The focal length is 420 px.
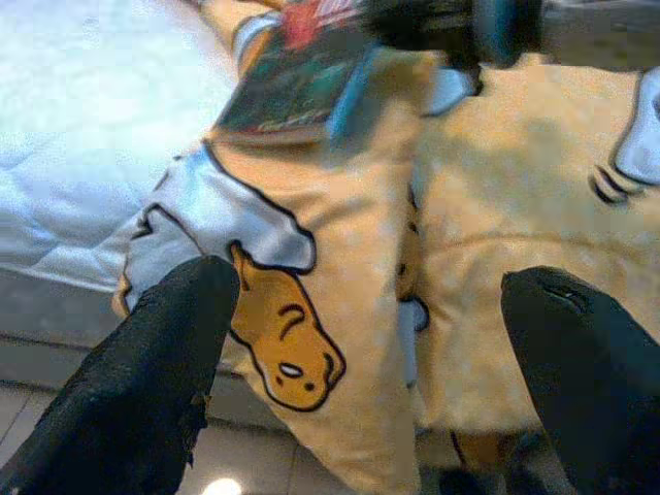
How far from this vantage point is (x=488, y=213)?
1.112ft

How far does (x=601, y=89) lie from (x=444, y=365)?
0.278 metres

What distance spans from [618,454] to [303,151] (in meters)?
0.290

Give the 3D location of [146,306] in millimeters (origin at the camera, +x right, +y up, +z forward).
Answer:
(-33, -10, 75)

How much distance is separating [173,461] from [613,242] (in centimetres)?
37.2

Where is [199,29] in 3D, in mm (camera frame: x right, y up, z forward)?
(-159, 263, 495)

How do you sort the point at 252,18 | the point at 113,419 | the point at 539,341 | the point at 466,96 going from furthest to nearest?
1. the point at 252,18
2. the point at 466,96
3. the point at 539,341
4. the point at 113,419

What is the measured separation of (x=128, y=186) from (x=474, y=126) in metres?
0.310

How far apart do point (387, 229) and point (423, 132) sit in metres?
0.114

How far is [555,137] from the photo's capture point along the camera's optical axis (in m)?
0.340

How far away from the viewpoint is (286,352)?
1.175 feet

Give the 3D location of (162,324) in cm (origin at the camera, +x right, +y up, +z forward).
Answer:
(-2.8, -1.2, 6.9)

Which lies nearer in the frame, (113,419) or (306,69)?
(113,419)

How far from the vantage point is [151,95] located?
42.6 centimetres

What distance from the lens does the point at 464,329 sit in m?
0.365

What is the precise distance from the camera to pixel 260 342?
1.233 ft

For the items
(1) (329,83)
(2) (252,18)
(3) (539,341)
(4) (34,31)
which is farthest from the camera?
(4) (34,31)

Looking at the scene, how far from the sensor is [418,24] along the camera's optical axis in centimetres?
26.3

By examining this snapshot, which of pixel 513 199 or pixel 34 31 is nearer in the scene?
pixel 513 199

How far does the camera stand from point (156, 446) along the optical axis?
6.5 centimetres

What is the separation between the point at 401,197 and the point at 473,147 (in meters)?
0.088

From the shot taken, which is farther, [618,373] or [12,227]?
[12,227]

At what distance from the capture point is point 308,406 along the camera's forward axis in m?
0.361
